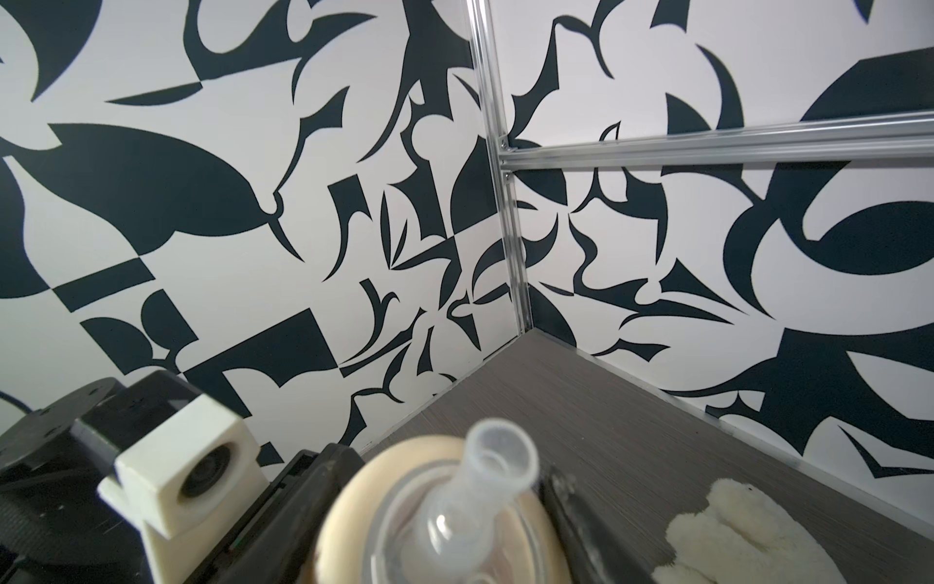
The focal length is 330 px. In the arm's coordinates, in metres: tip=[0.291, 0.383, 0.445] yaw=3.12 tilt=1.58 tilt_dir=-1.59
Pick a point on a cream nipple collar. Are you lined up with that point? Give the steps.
Cream nipple collar: pixel (344, 521)
Going straight down, the gripper lands at: (451, 481)
Gap right in the picture ~ -0.022 m
Gap up in the picture ~ -0.017 m
Picture right, in the arm's axes = (cos(yaw), sin(yaw)) = (cos(3.12), sin(3.12)) = (-1.000, 0.022)
Picture up, in the arm's axes = (-sin(yaw), cos(yaw)) = (-0.022, -1.000)
Move = gap right * picture right + gap up * picture up = -0.022 * (-1.000, 0.022) + (-0.017) * (-0.022, -1.000) = (0.022, 0.017) m
New position = tip + move = (0.291, 0.383) + (0.022, 0.017) = (0.313, 0.400) m
Distance to move = sqrt(0.022**2 + 0.017**2) = 0.028 m
Lined up (within 0.02 m)? 0.028 >= 0.02, so no
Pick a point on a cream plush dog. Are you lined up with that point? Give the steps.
Cream plush dog: pixel (757, 531)
Going straight down, the gripper lands at: (451, 481)
Gap right in the picture ~ 0.223 m
Gap up in the picture ~ 0.128 m (as if seen from straight overhead; perspective puts the point's pixel below the landing spot)
Picture right, in the arm's axes = (cos(yaw), sin(yaw)) = (cos(3.12), sin(3.12)) = (-1.000, 0.022)
Picture up, in the arm's axes = (-sin(yaw), cos(yaw)) = (-0.022, -1.000)
Move = gap right * picture right + gap up * picture up = 0.223 * (-1.000, 0.022) + 0.128 * (-0.022, -1.000) = (-0.226, -0.123) m
New position = tip + move = (0.291, 0.383) + (-0.226, -0.123) = (0.065, 0.260) m
Distance to move = sqrt((-0.226)**2 + (-0.123)**2) = 0.257 m
Lined up (within 0.02 m)? 0.257 >= 0.02, so no
